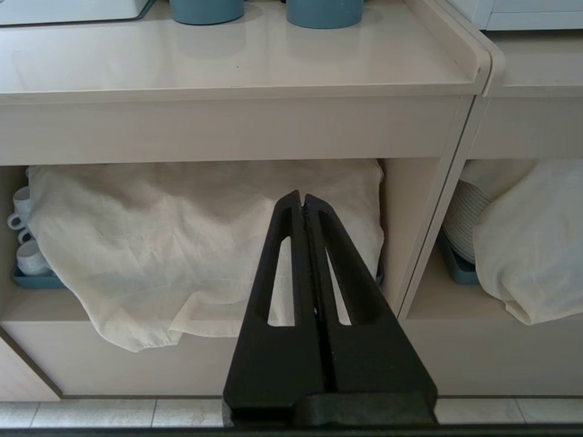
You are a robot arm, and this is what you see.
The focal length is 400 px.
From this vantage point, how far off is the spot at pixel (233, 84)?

Measured from the camera, the spot at pixel (233, 84) is 46.0 cm away.

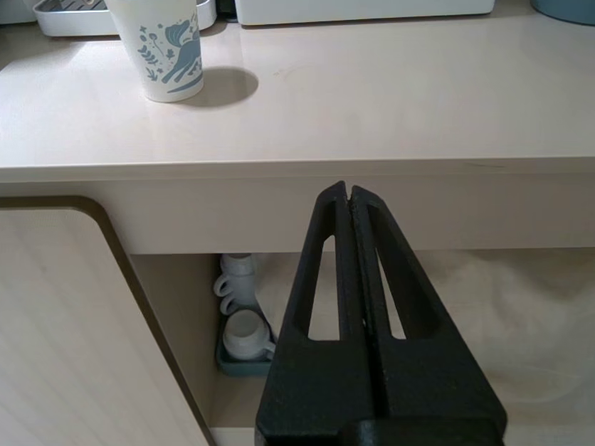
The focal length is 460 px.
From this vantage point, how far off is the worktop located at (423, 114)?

Measured from the camera, the worktop located at (423, 114) is 36.7 cm away.

